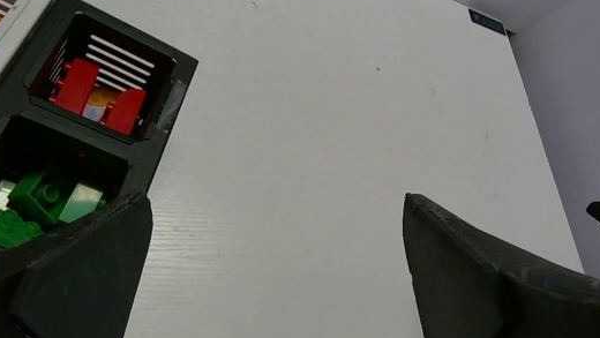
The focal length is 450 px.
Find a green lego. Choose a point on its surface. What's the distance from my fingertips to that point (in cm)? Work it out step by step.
Where the fingertips would meet: pixel (275, 203), depth ≈ 14.9 cm
Green lego: pixel (39, 196), depth ≈ 31.9 cm
Ahead = object depth − fingertip depth = 31.9 − 14.9 = 17.0 cm
Right of the fingertips ≈ -17.3 cm
Down from the fingertips ≈ 1.5 cm
Distance = √(ahead² + right² + down²) = √(17.0² + (-17.3)² + 1.5²) = 24.3 cm
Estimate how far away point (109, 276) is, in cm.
11.6
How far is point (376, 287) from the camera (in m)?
0.52
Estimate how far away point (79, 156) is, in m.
0.30
